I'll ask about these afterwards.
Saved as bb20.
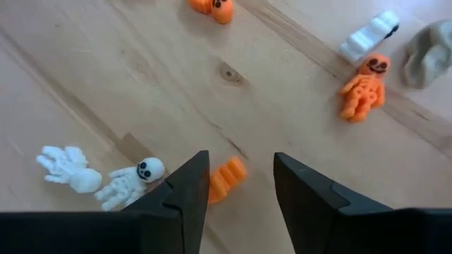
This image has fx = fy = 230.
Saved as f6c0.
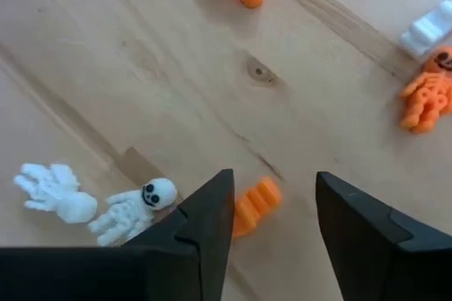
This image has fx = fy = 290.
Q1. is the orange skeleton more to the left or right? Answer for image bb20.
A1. right

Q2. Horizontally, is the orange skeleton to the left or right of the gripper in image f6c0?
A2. right

